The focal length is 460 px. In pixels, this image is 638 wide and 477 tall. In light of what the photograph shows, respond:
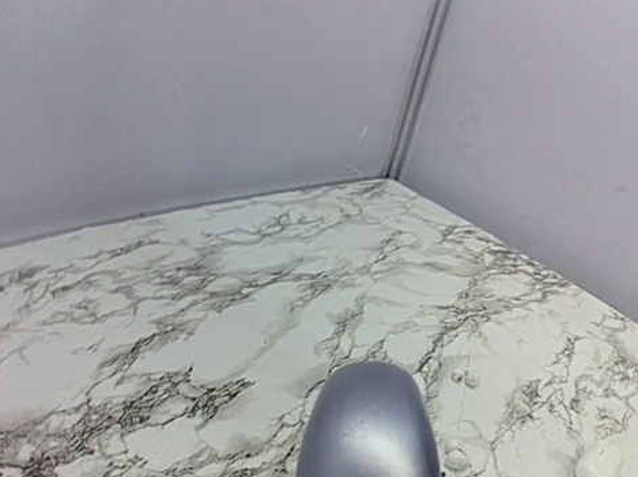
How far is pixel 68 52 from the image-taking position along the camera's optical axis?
0.463 metres

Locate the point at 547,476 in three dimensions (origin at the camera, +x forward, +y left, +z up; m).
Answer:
(0.329, -0.197, -0.208)

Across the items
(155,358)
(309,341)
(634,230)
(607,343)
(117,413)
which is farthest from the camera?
(634,230)

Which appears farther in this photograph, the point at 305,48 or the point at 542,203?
the point at 542,203

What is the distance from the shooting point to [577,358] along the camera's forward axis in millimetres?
492

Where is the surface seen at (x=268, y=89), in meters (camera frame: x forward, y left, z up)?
(0.684, 0.080, 0.231)

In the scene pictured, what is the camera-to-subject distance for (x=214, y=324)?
44.2cm

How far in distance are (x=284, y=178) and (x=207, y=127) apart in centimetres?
19.1

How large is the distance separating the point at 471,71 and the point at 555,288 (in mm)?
444

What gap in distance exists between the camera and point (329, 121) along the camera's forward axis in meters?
0.801

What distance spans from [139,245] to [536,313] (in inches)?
20.70

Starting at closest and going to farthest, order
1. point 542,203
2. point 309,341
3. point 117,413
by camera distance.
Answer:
point 117,413
point 309,341
point 542,203

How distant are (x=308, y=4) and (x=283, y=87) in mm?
137

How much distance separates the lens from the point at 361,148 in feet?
2.922

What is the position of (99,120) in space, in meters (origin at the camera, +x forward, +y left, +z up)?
(0.531, 0.280, 0.152)

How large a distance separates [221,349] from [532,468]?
0.303 metres

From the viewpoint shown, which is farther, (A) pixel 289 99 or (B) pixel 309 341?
(A) pixel 289 99

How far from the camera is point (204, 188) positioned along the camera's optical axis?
2.270 feet

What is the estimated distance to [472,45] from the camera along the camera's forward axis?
0.800 metres

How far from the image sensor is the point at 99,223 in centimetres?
58.6

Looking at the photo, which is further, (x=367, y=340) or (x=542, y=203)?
(x=542, y=203)

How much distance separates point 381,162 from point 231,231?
447 mm

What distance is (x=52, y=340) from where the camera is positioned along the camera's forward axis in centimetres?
37.1
